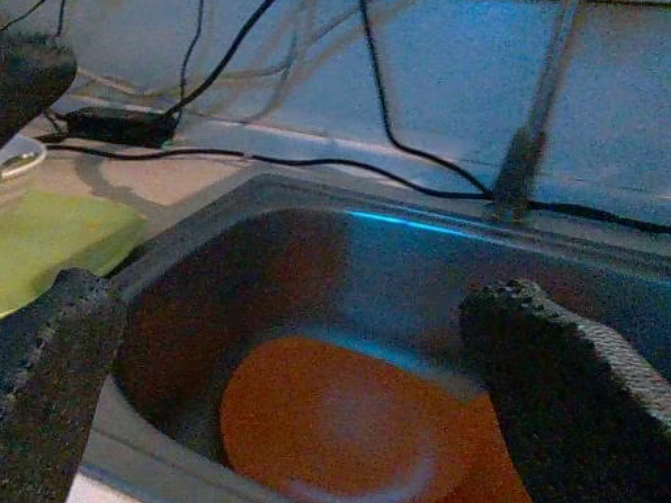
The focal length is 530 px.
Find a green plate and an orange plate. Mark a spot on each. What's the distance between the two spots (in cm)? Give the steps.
Green plate: at (54, 233), depth ≈ 41.1 cm
Orange plate: at (333, 427), depth ≈ 45.1 cm
Difference in the image plane ≈ 27.8 cm
Depth difference = 45.1 - 41.1 = 4.0 cm
Distance = √(difference in the image plane² + depth difference²) = √(27.8² + 4.0²) = 28.1 cm
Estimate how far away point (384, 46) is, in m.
0.526
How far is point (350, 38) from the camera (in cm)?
53.7
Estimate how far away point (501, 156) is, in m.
0.527
